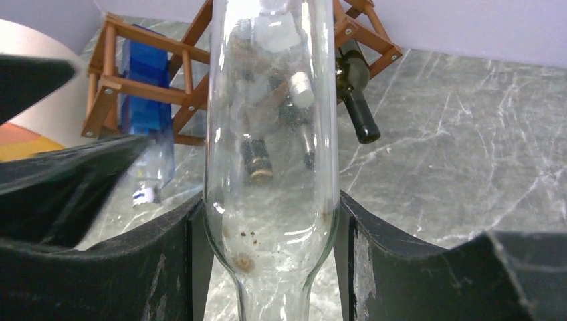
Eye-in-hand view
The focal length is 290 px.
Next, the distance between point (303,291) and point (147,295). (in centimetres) 6.6 centimetres
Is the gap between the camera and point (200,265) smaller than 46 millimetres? no
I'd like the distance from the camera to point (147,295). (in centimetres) 6.9 centimetres
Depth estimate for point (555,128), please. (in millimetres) 518 millimetres
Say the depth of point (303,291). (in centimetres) 11.7 centimetres
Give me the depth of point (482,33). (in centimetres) 55.7 centimetres
